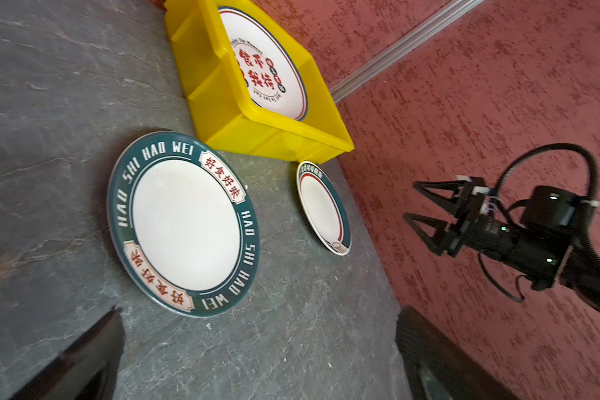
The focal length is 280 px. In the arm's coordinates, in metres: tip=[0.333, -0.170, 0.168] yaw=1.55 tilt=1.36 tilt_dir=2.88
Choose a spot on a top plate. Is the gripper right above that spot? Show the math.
Top plate: at (179, 205)
Spot straight below the gripper: (69, 384)
Error right in the picture ≈ 0.040 m
Error up in the picture ≈ 0.147 m
Picture right, in the arm's axes = (cos(yaw), sin(yaw)) = (cos(1.55), sin(1.55)) = (0.021, 1.000)
Picture up, in the arm's axes = (-sin(yaw), cos(yaw)) = (-1.000, 0.021)
Move = error right · picture right + error up · picture up = 0.040 · (0.021, 1.000) + 0.147 · (-1.000, 0.021) = (-0.146, 0.043) m
New position = tip + move = (0.333, -0.170) + (-0.146, 0.043) = (0.187, -0.127) m
Length of the move = √((-0.146)² + 0.043²) = 0.152 m
Lined up (within 0.02 m)? 0.152 ≥ 0.02, so no
